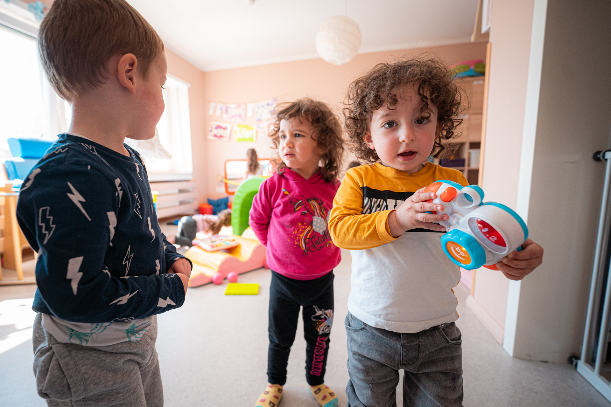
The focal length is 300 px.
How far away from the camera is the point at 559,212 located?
114cm

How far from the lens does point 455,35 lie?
387cm

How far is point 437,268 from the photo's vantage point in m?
0.66

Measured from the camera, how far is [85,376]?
20.2 inches

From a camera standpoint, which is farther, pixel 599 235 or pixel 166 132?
pixel 166 132

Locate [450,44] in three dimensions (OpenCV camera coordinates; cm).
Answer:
(192, -212, 397)

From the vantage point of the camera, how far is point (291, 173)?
1.04 m

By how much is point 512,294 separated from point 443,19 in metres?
3.41

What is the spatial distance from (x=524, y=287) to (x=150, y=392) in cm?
134

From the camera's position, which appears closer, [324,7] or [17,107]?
[17,107]

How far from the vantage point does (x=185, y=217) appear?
282cm

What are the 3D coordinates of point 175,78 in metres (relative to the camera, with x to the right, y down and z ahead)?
(-1.82, -1.75, 4.19)

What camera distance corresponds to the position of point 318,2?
9.96 feet

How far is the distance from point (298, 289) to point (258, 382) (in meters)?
0.47

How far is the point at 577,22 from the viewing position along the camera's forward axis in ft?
3.43

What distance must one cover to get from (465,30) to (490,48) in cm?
279

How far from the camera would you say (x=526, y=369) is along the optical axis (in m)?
1.20

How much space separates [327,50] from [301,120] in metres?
1.87

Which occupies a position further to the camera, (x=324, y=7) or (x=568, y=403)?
(x=324, y=7)

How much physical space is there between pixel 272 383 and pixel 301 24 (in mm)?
3690

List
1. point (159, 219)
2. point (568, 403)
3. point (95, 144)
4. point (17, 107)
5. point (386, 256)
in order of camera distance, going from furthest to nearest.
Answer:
point (159, 219) → point (17, 107) → point (568, 403) → point (386, 256) → point (95, 144)

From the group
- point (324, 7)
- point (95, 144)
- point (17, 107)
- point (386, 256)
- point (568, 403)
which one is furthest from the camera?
point (324, 7)

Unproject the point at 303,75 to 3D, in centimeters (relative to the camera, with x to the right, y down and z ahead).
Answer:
(-3, -190, 443)
